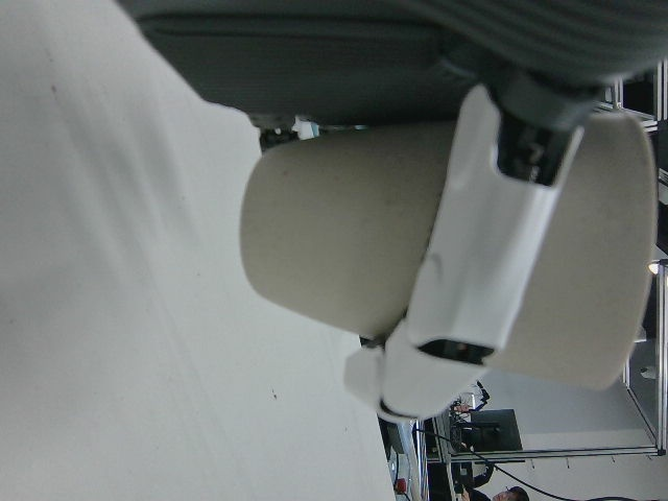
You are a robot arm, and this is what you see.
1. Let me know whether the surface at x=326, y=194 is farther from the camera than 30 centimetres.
No
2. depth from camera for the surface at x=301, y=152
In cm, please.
About 16.1 centimetres.
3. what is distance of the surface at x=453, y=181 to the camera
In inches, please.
Around 4.9 inches.
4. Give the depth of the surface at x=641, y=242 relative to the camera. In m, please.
About 0.132 metres from the camera.
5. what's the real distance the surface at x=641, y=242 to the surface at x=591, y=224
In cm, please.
Somewhere around 1.4 centimetres.
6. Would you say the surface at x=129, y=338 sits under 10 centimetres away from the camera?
No
